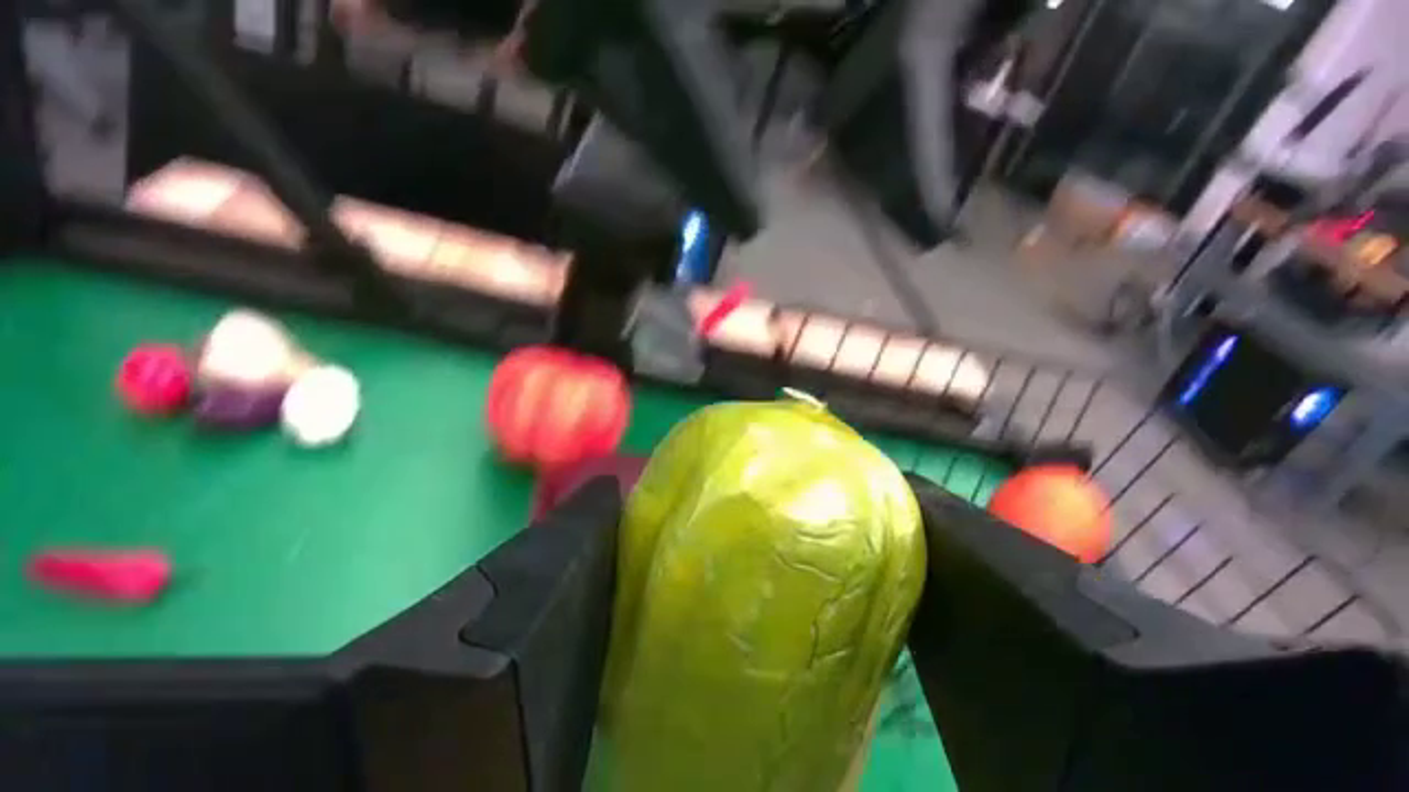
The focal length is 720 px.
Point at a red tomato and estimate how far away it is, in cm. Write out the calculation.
Pixel: (560, 394)
Opposite edges: (490, 393), (626, 427)
Size in the image = √((626 − 490)² + (427 − 393)²) = 140 px
Physical size ≈ 7.9 cm
Depth = focal length × physical size / size in the image = 720 × 7.9 / 140 = 40.6 cm
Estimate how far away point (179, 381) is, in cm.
37.1
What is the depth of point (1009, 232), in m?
4.742
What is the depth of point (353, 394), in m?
0.396
